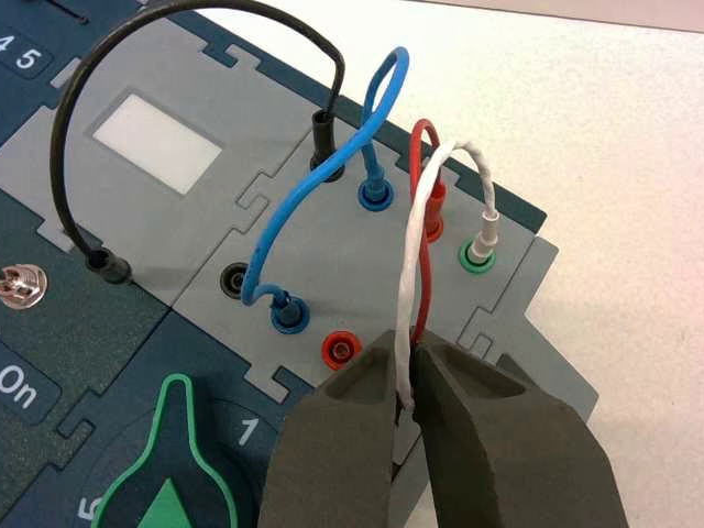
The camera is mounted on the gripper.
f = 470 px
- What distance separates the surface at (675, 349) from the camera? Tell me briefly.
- Estimated at 249 millimetres.
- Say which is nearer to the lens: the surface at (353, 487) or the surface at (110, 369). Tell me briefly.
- The nearer one is the surface at (353, 487).
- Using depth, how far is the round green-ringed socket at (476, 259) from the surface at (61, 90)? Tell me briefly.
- That's roughly 185 millimetres.
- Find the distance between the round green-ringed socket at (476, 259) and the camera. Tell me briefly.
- Depth: 171 millimetres.
